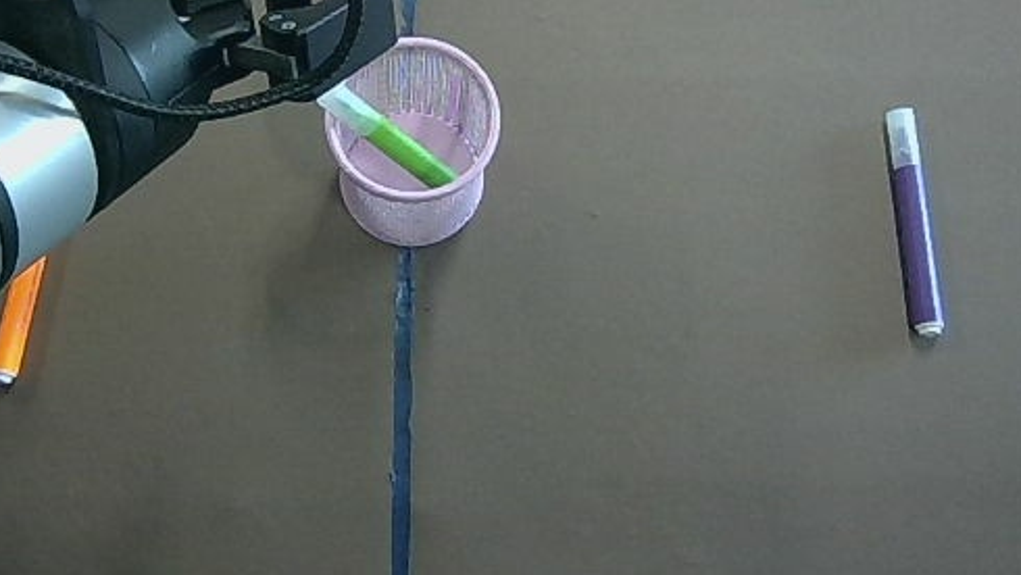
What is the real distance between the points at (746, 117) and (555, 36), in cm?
12.4
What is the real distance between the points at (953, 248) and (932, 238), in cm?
1.4
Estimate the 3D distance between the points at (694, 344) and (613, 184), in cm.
10.4
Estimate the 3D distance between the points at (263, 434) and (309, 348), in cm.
5.3
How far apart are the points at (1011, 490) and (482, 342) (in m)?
0.297
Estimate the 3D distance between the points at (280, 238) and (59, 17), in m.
0.399
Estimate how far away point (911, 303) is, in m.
0.819
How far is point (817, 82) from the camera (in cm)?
86.7
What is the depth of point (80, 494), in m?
0.785
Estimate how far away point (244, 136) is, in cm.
85.4
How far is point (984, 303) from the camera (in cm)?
82.1
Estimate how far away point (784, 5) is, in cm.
89.0
